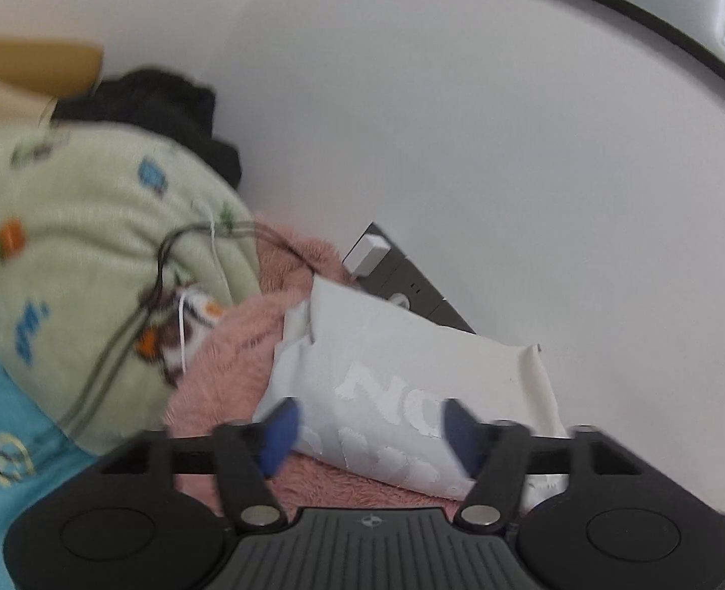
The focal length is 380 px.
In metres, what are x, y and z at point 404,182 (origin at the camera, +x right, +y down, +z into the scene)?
(0.062, -0.169, 0.545)

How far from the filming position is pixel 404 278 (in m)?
0.52

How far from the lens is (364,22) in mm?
600

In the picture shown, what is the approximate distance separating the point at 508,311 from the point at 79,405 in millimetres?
493

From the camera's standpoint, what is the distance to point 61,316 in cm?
25.9

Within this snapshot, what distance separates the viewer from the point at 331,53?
652mm

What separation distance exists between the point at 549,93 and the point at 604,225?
194mm

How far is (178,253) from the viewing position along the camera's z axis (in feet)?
1.15

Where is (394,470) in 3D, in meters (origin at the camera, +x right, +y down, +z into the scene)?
(0.021, 0.118, 0.234)

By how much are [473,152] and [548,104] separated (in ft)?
0.42

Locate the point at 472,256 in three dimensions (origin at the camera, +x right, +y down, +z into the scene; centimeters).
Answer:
(14.4, -5.2, 47.9)

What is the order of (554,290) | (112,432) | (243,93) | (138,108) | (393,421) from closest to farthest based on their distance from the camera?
(393,421) → (112,432) → (554,290) → (138,108) → (243,93)

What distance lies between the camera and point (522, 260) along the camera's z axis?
17.13 inches

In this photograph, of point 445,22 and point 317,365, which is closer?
point 317,365

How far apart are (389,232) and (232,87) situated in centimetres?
71.3

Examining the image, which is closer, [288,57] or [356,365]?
[356,365]

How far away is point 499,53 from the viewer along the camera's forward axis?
1.450 feet

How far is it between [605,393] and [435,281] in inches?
10.62

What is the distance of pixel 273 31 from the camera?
792mm

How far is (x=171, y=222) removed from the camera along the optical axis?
14.54 inches

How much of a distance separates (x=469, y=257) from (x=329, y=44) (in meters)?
0.55

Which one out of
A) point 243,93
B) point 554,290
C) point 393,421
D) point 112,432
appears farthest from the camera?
point 243,93

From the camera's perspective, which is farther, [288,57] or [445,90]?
[288,57]
